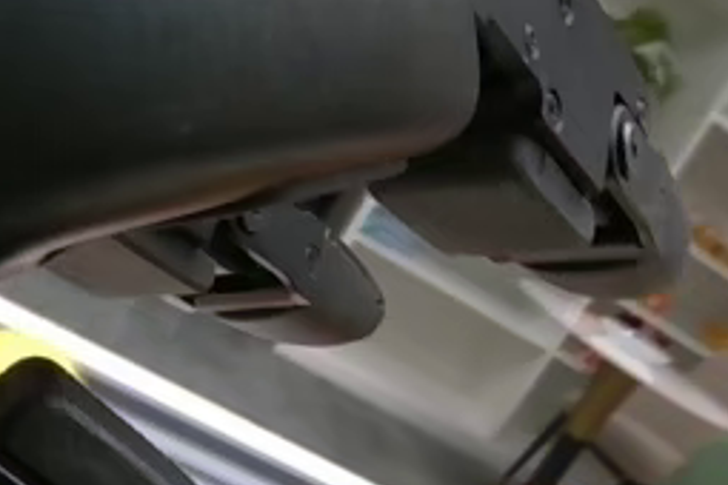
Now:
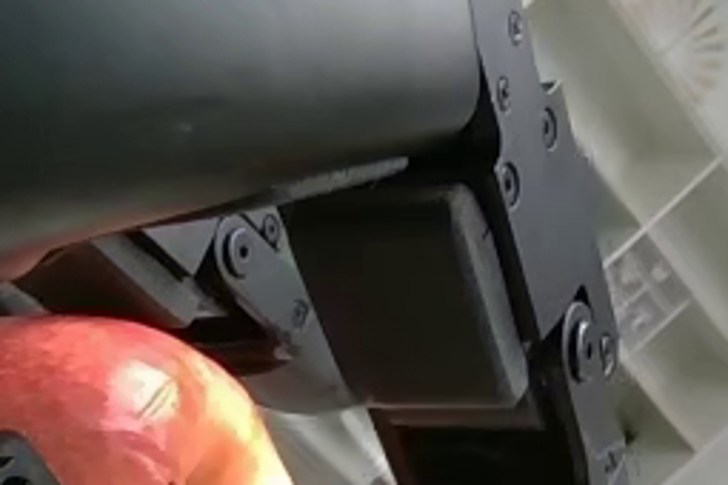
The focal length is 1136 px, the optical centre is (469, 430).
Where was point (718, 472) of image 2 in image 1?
out of view
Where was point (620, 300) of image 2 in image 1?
out of view
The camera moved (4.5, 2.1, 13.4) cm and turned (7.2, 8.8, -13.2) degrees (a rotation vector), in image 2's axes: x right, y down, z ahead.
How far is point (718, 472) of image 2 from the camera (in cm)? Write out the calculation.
Same point in image 1: out of view, so can't triangulate
Depth ≈ 383.4 cm
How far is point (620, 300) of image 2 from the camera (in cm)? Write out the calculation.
Same point in image 1: out of view, so can't triangulate
Depth ≈ 383.7 cm
